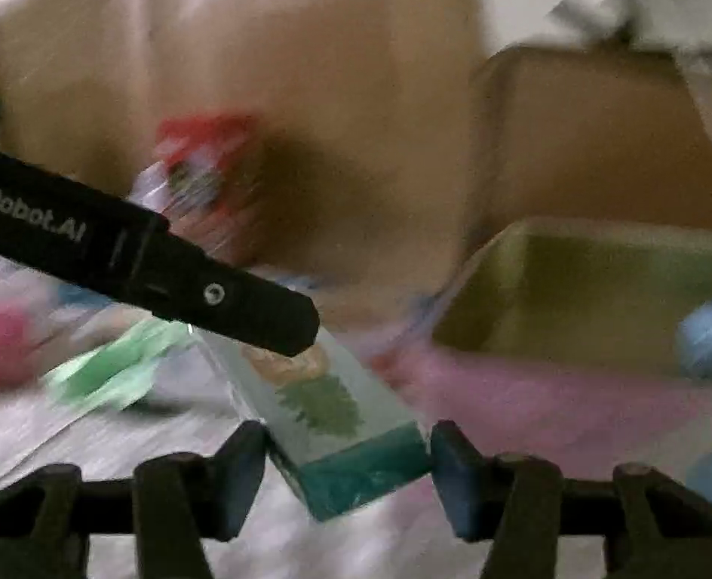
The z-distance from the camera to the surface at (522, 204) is 55.1 cm.
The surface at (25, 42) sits 70.5 cm from the camera.
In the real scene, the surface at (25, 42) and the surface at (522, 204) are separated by 76.8 cm, point to point.
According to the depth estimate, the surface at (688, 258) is 43.5 cm from the camera.
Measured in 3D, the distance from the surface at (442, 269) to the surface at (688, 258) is 27.1 cm.
